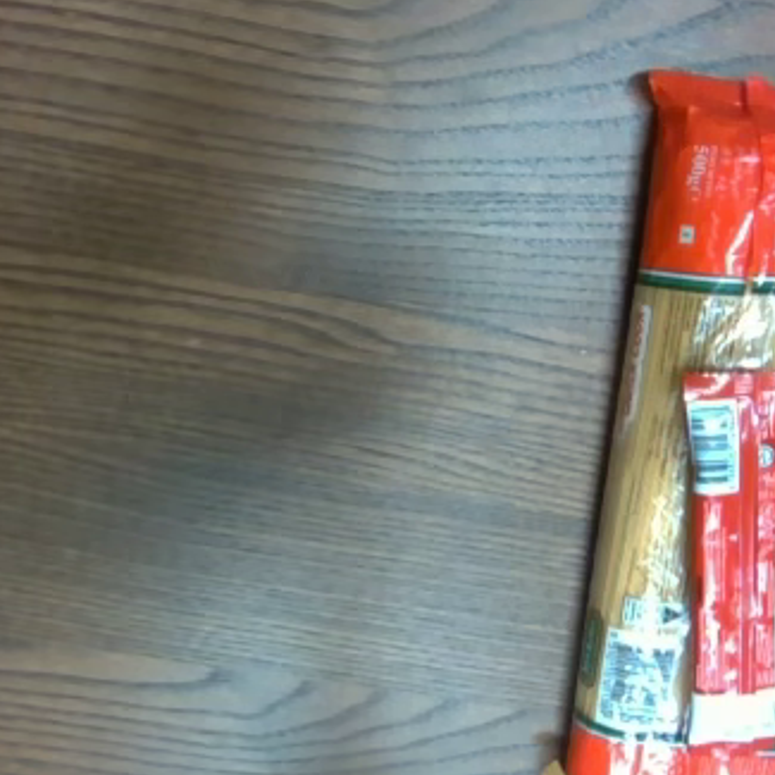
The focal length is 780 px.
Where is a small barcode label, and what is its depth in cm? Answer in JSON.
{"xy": [709, 413], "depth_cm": 25.7}
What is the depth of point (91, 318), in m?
0.288
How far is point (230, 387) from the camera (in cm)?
29.5
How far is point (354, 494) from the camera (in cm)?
30.8
